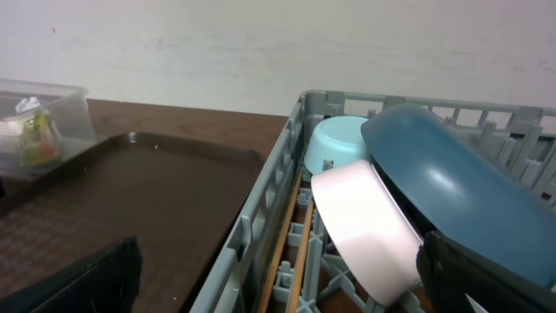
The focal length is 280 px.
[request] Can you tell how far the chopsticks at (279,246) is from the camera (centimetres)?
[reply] Along the camera's viewing axis, the chopsticks at (279,246) is 28.5 centimetres out.
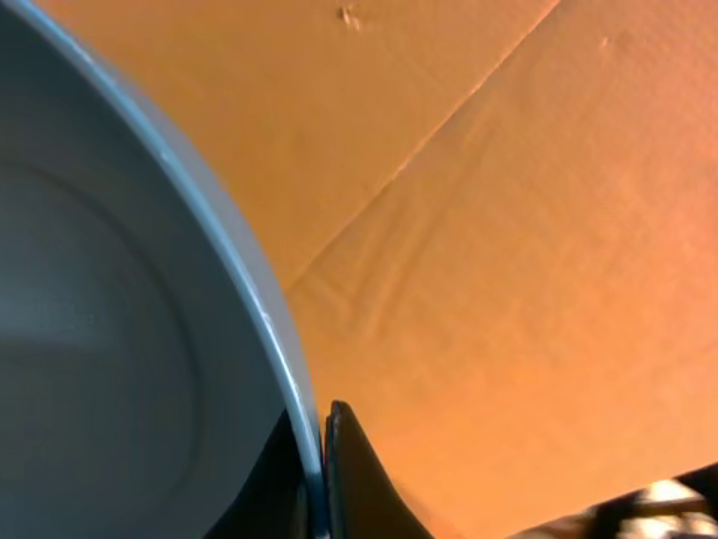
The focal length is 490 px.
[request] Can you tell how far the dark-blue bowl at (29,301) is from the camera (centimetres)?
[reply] Along the camera's viewing axis, the dark-blue bowl at (29,301) is 12.8 centimetres out.
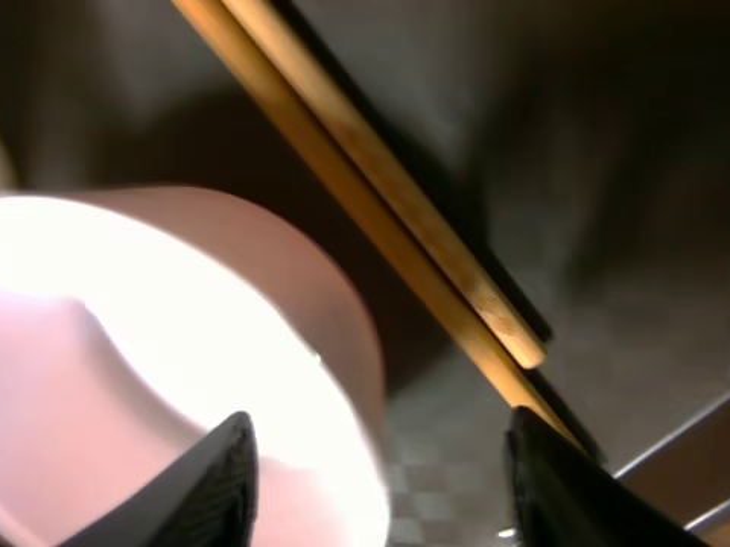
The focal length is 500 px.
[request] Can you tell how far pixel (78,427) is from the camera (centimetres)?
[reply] Along the camera's viewing axis, pixel (78,427) is 14.9 centimetres out.
